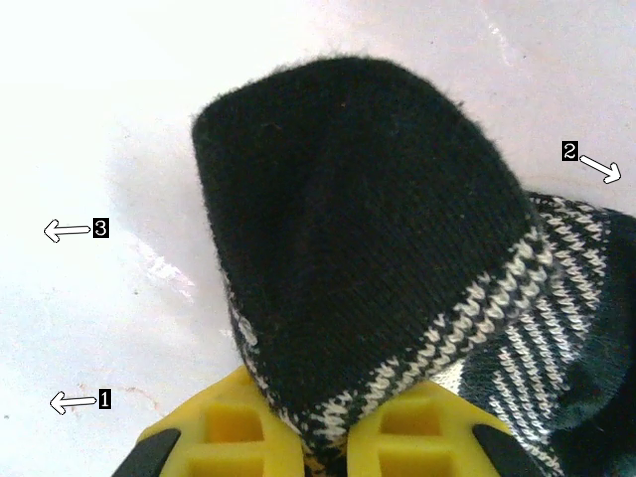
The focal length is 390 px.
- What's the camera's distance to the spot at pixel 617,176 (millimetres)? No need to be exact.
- Around 92 mm.
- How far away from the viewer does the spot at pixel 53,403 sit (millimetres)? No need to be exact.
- Around 102 mm.
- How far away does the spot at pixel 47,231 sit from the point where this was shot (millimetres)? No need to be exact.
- Around 88 mm.
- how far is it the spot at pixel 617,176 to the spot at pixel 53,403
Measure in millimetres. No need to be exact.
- Around 153 mm.
